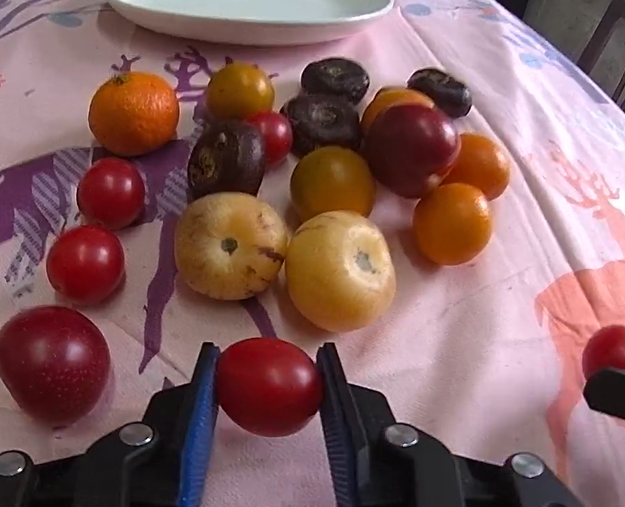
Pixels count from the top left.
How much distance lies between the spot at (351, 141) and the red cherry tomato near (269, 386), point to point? It's about 14.2 cm.
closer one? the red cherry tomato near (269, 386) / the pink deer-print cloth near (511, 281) I'd say the red cherry tomato.
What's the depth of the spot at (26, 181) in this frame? Roughly 17.4 cm from the viewpoint.
